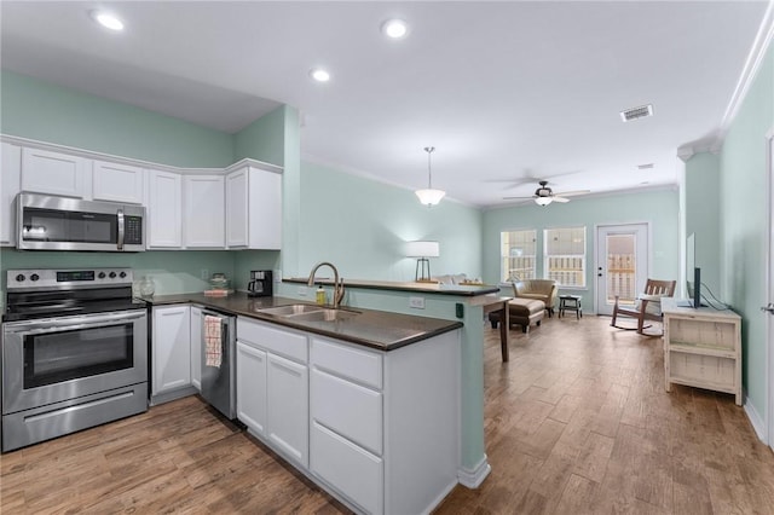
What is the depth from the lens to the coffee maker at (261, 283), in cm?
325.8
